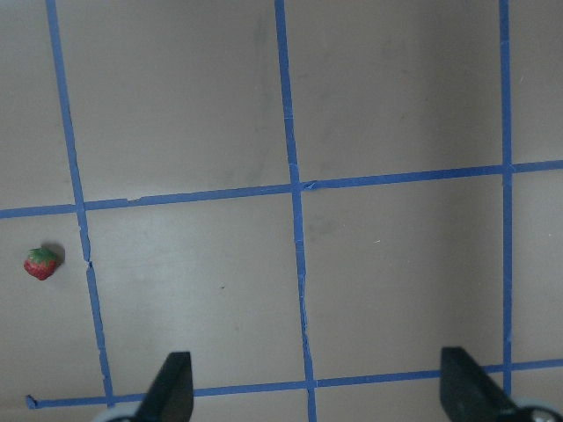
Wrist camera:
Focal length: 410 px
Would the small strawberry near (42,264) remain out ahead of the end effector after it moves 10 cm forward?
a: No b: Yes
b
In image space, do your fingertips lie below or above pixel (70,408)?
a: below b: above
b
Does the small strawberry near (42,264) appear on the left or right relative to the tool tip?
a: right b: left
b
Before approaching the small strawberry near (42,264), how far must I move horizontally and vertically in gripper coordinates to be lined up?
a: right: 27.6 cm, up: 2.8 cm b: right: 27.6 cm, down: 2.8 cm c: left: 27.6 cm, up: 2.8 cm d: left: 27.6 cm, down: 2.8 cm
d
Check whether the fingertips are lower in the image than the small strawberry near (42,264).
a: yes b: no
a
